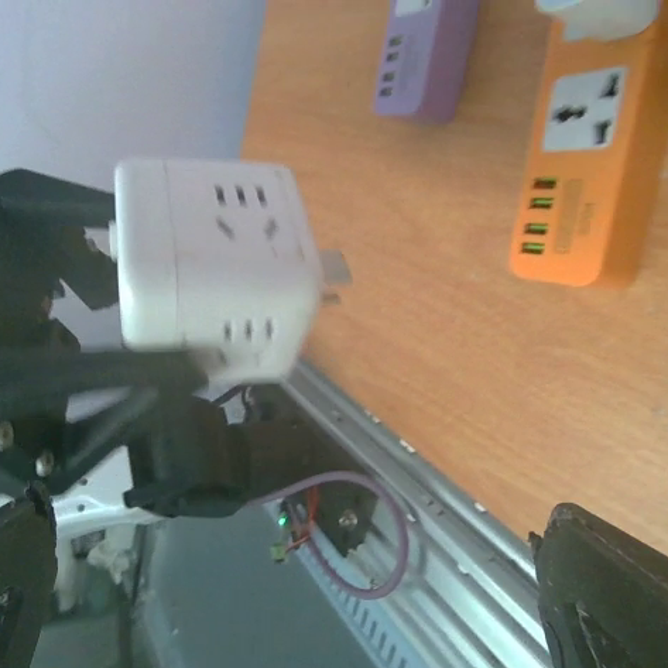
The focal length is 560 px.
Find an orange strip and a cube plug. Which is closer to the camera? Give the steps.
Orange strip: at (578, 156), depth ≈ 25.0 cm
Cube plug: at (215, 270), depth ≈ 14.9 cm
Comparison: 14.9 < 25.0
Closer to the camera: cube plug
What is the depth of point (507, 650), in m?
0.31
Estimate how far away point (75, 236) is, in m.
0.21
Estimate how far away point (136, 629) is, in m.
0.93
